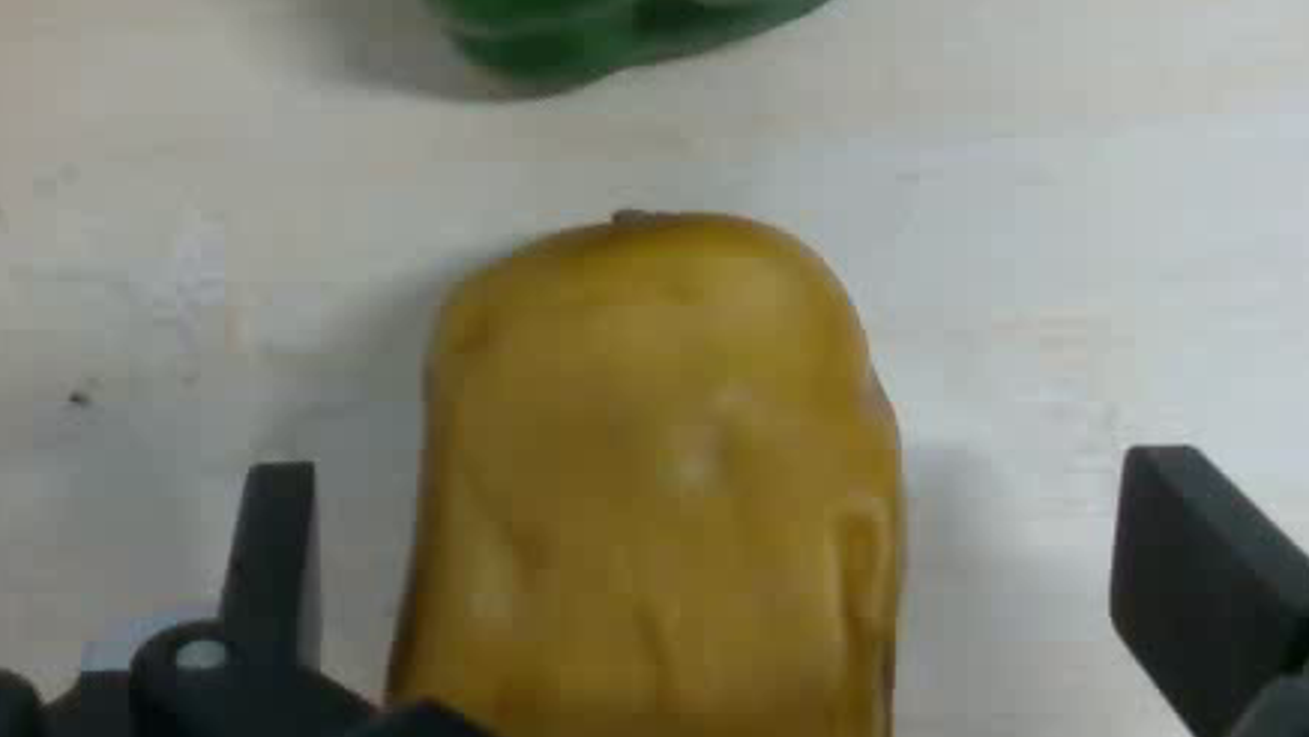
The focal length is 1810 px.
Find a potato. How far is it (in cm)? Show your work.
Position in the image: (660, 483)
Edges: (420, 494), (904, 525)
Size in the image = √((904 - 420)² + (525 - 494)²) = 485 px
Real size ≈ 4.7 cm
Distance = focal length × real size / size in the image = 1810 × 4.7 / 485 = 17.5 cm
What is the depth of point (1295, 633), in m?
0.14
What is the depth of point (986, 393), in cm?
21.0
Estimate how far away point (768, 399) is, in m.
0.17
